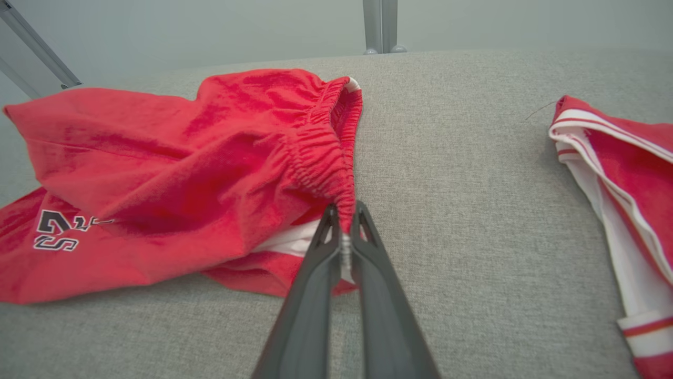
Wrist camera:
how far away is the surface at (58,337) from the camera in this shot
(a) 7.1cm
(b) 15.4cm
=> b
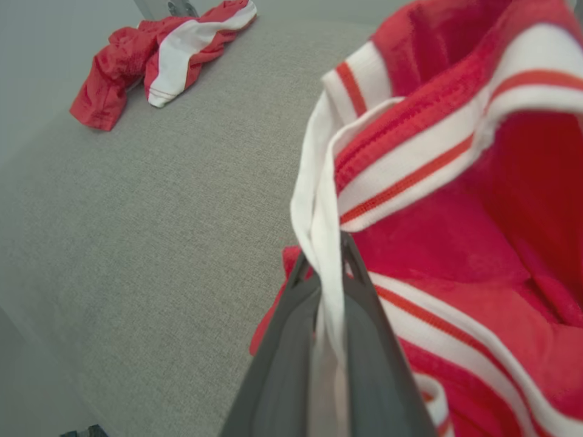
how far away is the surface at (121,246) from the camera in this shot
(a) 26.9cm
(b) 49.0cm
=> a
